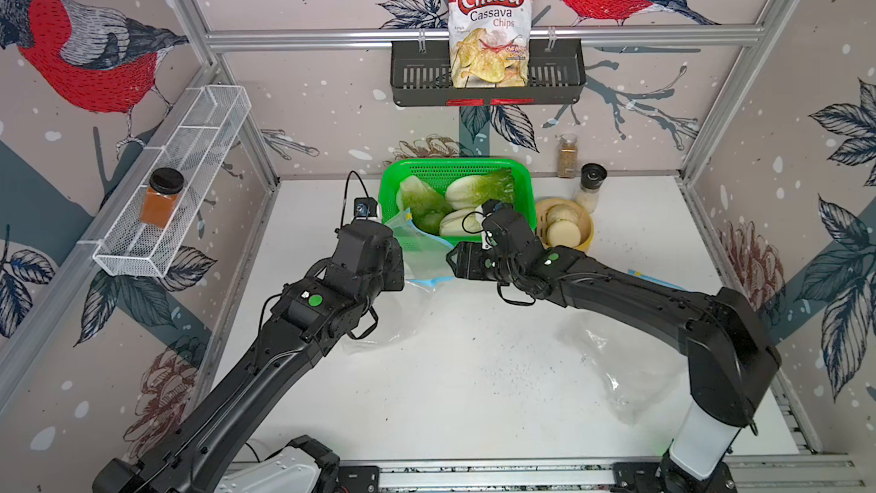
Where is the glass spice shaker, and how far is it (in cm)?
(567, 146), 120.4 cm
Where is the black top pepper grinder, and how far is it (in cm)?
(593, 175), 107.9 cm
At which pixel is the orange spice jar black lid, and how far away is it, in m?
(165, 184), 0.673 m
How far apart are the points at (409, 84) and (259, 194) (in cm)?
60.0
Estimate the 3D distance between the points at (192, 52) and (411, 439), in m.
0.91
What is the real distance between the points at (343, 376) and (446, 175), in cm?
52.0
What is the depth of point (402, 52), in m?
0.94
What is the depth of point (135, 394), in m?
0.77
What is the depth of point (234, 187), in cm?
112.9
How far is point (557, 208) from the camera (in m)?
1.09
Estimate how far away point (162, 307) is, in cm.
84.0
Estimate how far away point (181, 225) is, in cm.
73.2
